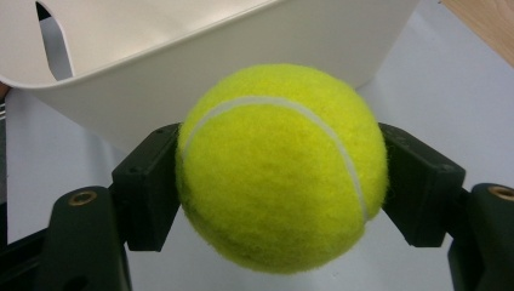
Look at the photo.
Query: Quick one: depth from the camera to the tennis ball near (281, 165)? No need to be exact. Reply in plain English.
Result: The estimated depth of the tennis ball near (281, 165) from the camera is 7 centimetres.
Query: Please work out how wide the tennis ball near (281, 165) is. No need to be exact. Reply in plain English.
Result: The true width of the tennis ball near (281, 165) is 6 centimetres.
